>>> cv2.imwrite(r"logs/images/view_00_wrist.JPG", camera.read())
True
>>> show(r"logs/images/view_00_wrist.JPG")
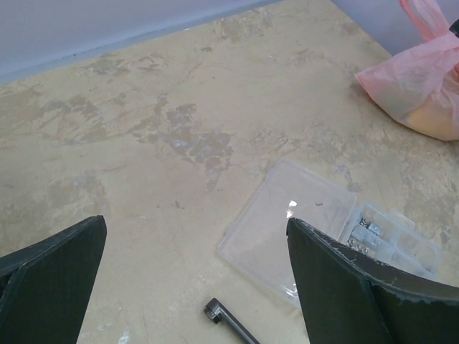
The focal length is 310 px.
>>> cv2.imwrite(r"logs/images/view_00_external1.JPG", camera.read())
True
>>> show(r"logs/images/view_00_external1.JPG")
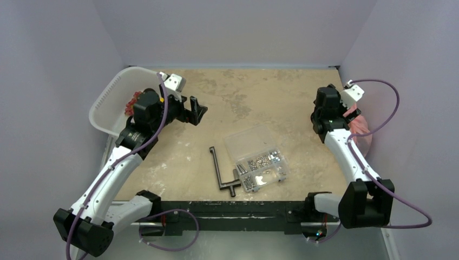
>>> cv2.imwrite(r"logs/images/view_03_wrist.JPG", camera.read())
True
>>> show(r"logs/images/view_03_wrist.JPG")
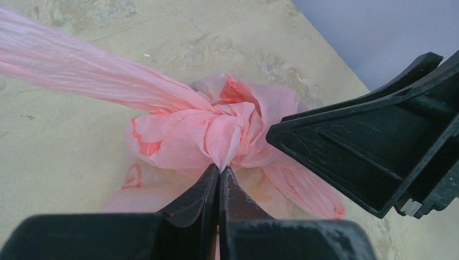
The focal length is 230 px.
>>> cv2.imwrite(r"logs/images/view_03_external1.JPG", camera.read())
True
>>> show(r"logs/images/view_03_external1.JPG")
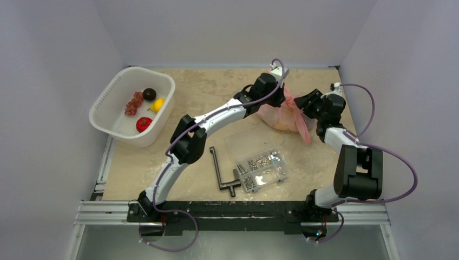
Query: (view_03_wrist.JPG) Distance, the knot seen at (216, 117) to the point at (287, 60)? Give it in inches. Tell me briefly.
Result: 10 inches or so.
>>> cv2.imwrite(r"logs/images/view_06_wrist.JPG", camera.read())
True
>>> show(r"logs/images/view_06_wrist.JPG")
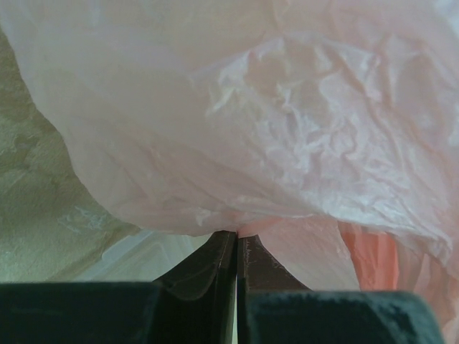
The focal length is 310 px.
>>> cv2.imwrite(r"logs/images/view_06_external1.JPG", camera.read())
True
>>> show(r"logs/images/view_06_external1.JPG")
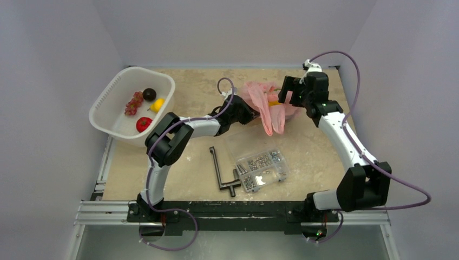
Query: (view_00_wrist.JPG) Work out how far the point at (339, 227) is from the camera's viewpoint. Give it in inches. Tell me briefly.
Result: Maybe 19 inches.
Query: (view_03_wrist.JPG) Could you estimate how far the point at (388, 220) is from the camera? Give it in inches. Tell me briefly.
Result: The depth is 14 inches.
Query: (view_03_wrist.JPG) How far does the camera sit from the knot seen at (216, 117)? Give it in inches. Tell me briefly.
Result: Approximately 6 inches.
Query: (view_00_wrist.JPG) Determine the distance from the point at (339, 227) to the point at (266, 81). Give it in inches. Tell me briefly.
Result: They're about 12 inches apart.
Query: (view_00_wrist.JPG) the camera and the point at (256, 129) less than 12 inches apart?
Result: no
